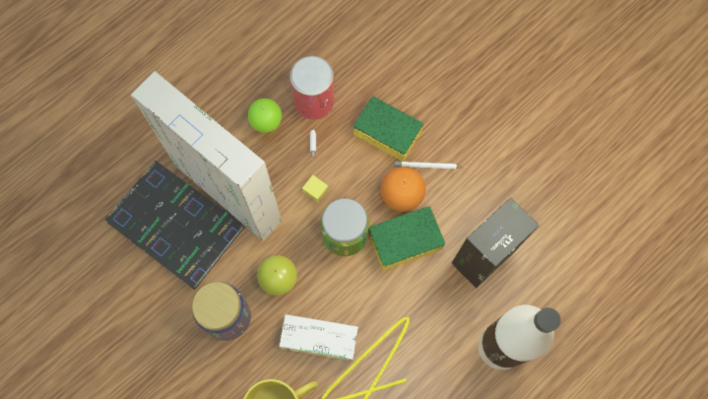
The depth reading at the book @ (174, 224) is 1.27 m.
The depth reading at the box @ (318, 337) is 1.19 m.
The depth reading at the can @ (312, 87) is 1.25 m.
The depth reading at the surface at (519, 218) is 1.12 m.
